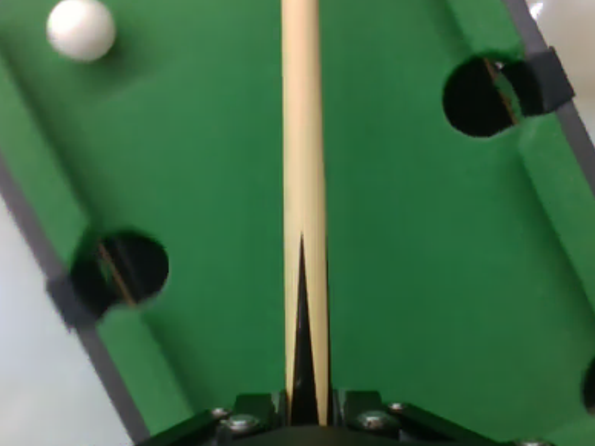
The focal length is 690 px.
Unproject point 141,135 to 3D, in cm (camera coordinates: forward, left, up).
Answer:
(30.2, 6.7, 3.8)

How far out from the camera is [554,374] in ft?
1.010

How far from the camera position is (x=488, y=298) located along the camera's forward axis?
1.005 ft

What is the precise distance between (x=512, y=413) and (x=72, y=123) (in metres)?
0.231

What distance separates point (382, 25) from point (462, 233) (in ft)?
0.320

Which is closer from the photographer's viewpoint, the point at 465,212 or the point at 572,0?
the point at 465,212

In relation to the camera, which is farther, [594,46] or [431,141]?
[594,46]

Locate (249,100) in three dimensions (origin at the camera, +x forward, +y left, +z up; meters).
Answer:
(0.301, 0.021, 0.053)

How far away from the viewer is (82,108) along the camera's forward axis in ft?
0.985

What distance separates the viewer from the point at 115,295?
308 mm

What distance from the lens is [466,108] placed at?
309 millimetres

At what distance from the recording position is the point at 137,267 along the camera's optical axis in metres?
0.320

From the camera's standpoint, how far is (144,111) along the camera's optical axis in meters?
0.301

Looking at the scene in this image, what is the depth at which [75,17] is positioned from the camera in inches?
10.91

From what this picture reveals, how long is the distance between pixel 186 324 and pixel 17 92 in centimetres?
11.9

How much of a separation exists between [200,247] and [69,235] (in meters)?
0.054

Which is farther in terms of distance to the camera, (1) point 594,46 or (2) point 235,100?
(1) point 594,46

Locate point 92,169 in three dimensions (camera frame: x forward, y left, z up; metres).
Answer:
(0.302, 0.088, 0.023)

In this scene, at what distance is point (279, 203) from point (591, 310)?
146 mm

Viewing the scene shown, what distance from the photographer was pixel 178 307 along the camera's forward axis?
1.010 ft

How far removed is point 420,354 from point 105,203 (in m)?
0.154
